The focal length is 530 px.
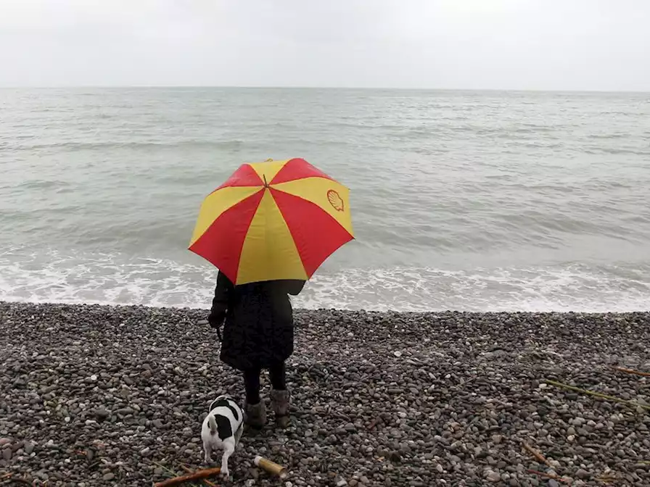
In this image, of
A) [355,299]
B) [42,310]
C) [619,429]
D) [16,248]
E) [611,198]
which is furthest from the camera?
[611,198]

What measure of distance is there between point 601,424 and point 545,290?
15.6 feet

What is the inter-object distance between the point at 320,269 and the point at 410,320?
316 cm

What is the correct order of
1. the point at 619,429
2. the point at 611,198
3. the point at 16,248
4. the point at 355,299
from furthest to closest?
the point at 611,198, the point at 16,248, the point at 355,299, the point at 619,429

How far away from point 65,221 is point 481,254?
30.0 ft

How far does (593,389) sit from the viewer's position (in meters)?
4.72

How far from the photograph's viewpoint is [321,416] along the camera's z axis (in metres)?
4.21

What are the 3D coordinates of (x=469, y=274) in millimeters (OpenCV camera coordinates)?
(2470, 534, 9436)

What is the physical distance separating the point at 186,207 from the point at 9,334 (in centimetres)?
804

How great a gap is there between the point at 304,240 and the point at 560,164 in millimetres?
20434

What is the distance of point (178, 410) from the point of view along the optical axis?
13.5 ft

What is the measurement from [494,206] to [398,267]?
5.65 meters

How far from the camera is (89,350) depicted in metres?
5.16

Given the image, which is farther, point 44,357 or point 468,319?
point 468,319

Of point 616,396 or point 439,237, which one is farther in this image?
point 439,237

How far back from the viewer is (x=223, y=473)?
338 cm

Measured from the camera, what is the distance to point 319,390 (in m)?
4.58

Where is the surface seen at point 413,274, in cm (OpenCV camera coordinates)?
(153, 54, 940)

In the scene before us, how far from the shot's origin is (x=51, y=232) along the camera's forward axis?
11.0 m

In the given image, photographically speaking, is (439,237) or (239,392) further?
(439,237)

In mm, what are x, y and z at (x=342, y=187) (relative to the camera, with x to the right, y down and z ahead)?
(115, -384, 3625)

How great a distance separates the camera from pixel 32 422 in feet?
12.6

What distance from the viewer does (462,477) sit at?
3571 mm
